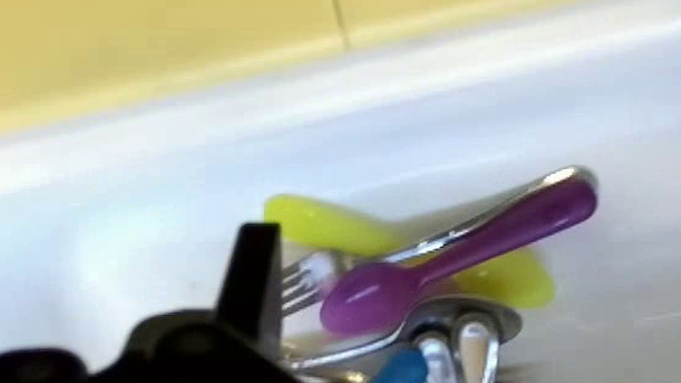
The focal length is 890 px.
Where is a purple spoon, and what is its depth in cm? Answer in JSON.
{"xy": [376, 289], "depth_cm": 47.2}
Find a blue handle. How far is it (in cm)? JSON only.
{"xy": [398, 381], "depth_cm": 48.5}
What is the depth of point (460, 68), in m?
0.308
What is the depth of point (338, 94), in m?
0.312
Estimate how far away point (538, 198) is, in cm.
46.7
